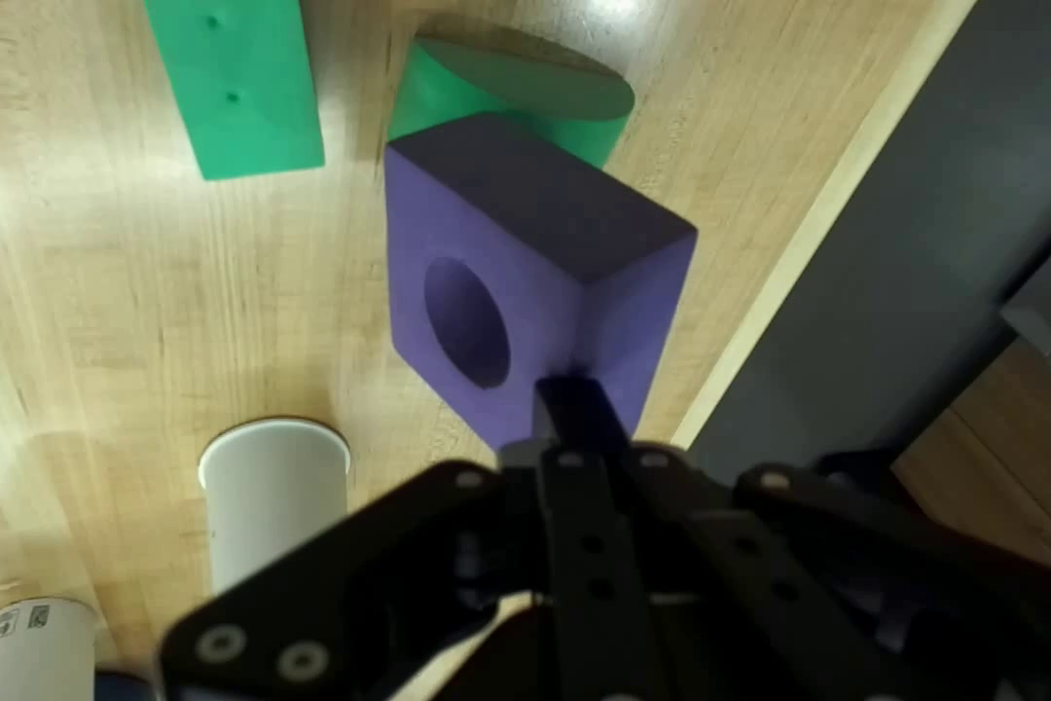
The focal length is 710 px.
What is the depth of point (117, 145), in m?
0.23
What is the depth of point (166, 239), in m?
0.26
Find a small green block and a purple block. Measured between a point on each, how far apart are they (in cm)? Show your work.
Small green block: pixel (234, 55), depth ≈ 18.6 cm
Purple block: pixel (541, 256), depth ≈ 15.3 cm
Gap across the image ≈ 9.5 cm
Depth gap = 18.6 - 15.3 = 3.3 cm
Distance = sqrt(gap across the image^2 + depth gap^2) = sqrt(9.5^2 + 3.3^2) = 10.1 cm
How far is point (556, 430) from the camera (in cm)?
14.2
